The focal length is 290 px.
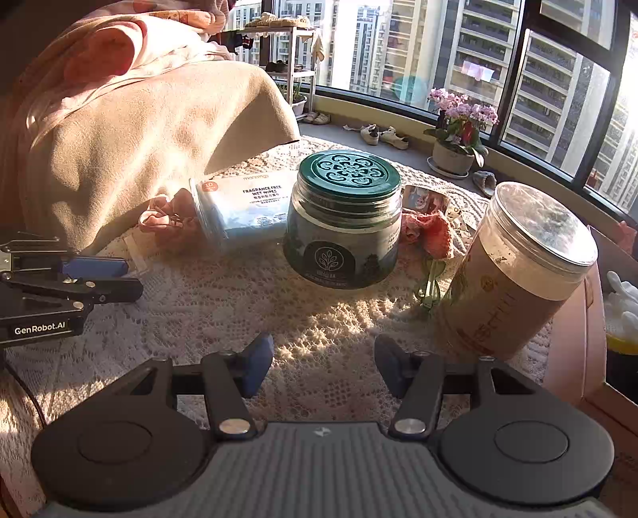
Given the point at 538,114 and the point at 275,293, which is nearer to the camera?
the point at 275,293

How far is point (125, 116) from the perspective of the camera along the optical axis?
0.19 metres

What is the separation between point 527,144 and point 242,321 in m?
2.12

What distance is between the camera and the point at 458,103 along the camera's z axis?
53.09 inches

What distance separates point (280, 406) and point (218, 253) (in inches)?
5.35

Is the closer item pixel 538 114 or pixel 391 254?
pixel 391 254

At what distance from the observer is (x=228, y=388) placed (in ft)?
0.23

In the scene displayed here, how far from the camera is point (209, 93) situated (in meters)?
0.25

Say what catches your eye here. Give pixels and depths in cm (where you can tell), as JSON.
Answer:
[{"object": "glossy glass jar", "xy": [342, 235]}, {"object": "rough cream lace cloth", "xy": [247, 307]}, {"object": "soft matt beige fleece blanket", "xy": [132, 159], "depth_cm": 20.9}, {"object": "glossy plastic wipes packet", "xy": [243, 207], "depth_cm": 23.7}]

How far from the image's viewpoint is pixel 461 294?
169mm

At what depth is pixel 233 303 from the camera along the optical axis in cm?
20.2

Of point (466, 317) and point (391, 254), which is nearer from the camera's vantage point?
point (466, 317)

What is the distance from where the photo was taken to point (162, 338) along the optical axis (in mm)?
174

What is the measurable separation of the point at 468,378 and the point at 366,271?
116 mm

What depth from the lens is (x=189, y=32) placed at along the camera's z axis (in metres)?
0.23

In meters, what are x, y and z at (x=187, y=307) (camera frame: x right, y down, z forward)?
(-0.095, 0.028, 0.194)

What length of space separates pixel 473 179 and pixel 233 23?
8.095 feet

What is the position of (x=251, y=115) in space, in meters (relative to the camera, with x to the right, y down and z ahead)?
(-0.082, -0.178, 0.308)
